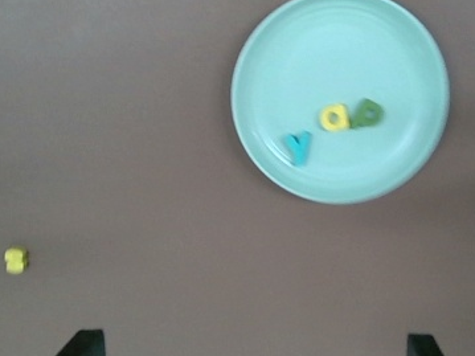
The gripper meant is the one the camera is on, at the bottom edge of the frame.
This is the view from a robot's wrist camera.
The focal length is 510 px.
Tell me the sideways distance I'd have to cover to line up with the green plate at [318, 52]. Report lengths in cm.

3.6 cm right

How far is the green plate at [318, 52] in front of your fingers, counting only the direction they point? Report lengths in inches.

13.2 in

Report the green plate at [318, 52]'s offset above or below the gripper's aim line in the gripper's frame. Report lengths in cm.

12.2 cm up

